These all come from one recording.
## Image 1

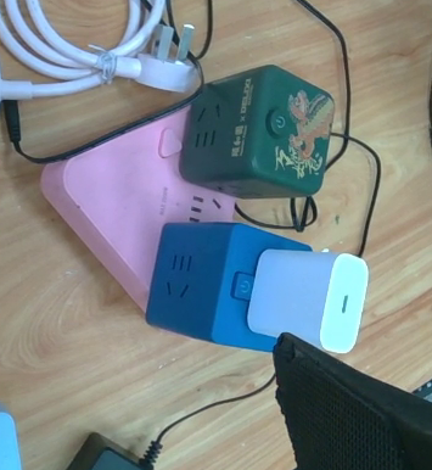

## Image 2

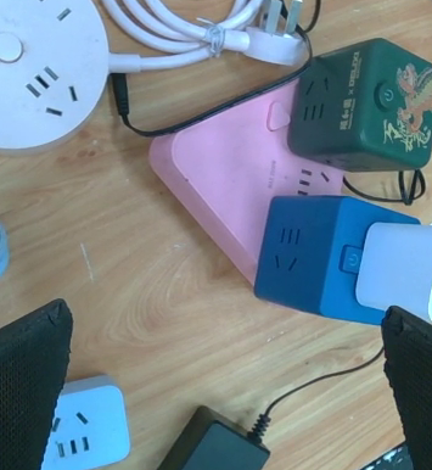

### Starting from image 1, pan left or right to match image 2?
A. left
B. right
A

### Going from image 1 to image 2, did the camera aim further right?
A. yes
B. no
B

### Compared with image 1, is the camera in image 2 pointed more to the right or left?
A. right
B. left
B

